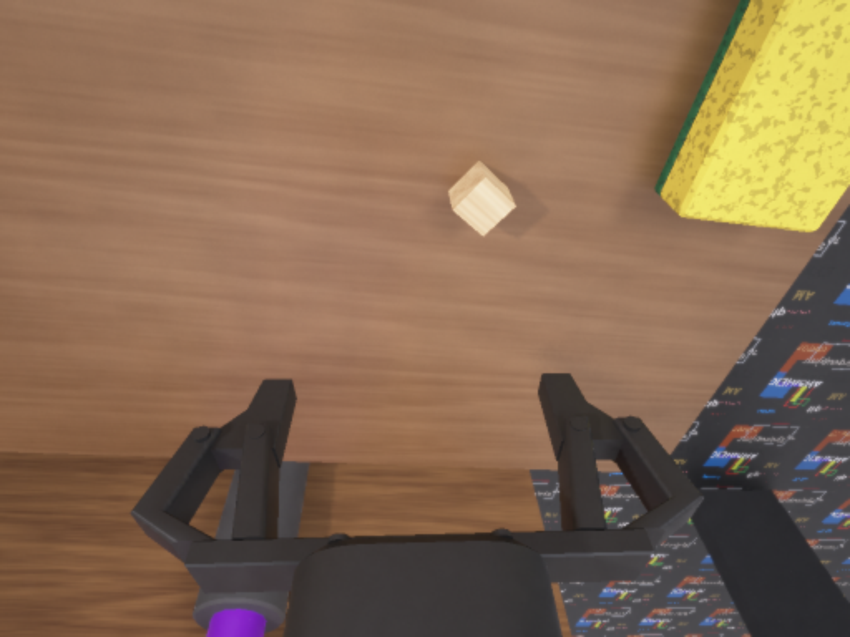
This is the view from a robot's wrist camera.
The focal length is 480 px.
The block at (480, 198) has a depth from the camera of 22 centimetres.
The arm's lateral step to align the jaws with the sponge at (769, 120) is 14 centimetres right.
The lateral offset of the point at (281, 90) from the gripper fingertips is 6 centimetres left.
